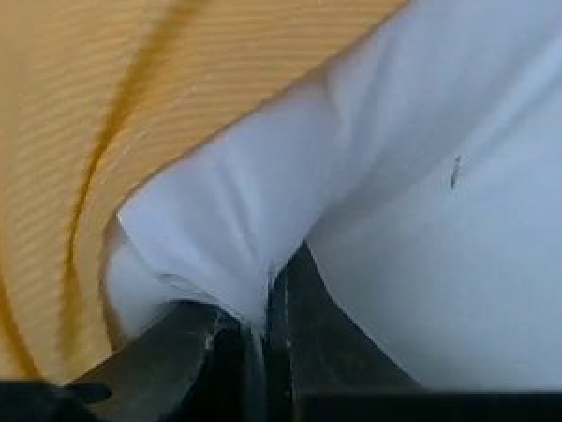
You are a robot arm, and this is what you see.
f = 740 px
From the viewpoint of this photo, the point at (182, 272) is 12.4 centimetres away.
The scene depth at the point at (544, 126) is 19.6 centimetres.
Straight-line distance, the point at (274, 334) to the point at (544, 126): 12.6 centimetres.
